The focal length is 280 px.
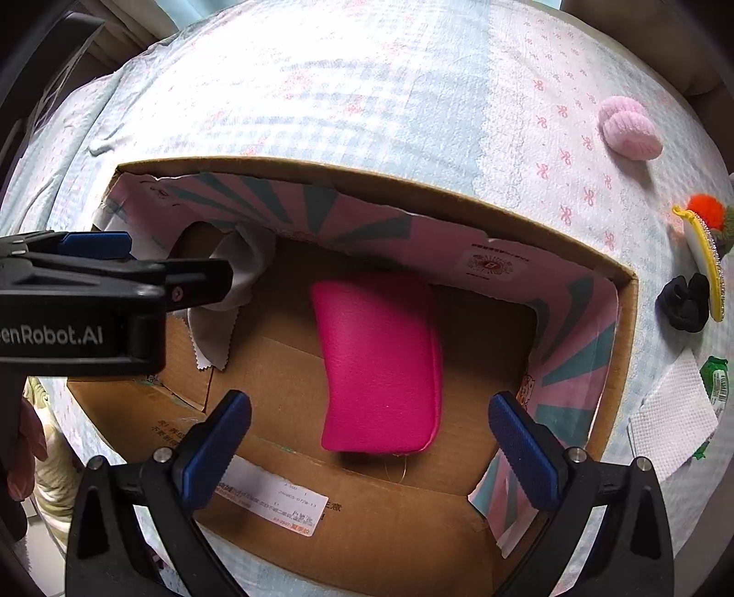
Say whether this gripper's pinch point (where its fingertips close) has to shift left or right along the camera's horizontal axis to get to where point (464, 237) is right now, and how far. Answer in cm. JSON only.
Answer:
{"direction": "right", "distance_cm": 3.7}

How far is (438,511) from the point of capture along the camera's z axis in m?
0.137

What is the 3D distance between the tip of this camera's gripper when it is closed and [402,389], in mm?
20

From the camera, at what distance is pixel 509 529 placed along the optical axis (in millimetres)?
95

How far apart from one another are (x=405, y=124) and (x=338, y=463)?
0.881 feet

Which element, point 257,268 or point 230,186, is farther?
point 257,268

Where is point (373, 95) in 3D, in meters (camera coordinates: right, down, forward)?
(0.005, -0.201, 0.201)

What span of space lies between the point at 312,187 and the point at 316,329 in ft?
0.349

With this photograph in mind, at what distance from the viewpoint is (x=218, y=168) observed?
0.108 m

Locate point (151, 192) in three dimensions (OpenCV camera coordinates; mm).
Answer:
(-166, -94, 153)

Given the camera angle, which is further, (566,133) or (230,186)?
(566,133)

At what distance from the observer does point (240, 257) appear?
17.5 cm

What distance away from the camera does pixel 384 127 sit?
0.198 meters

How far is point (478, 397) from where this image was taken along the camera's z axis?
0.550 feet

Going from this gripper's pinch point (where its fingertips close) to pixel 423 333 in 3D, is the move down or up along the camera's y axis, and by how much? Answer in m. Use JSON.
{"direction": "up", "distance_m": 0.027}

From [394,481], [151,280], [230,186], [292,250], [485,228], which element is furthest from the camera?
[292,250]

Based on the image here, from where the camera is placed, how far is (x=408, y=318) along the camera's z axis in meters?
0.146

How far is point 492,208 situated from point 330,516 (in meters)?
0.161

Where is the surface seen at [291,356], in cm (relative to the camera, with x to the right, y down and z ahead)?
(-5.4, 2.9, 19.2)

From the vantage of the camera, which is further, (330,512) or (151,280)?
(330,512)

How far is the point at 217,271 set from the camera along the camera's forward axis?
101mm

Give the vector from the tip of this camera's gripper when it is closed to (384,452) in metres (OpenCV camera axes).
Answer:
(0.008, 0.037, 0.009)

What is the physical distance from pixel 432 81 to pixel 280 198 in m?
0.206

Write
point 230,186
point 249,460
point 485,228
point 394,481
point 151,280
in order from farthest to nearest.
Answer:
point 394,481 > point 249,460 > point 230,186 > point 485,228 > point 151,280

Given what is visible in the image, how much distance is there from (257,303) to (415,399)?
13.2cm

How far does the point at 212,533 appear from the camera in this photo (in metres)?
0.087

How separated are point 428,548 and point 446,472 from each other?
64 millimetres
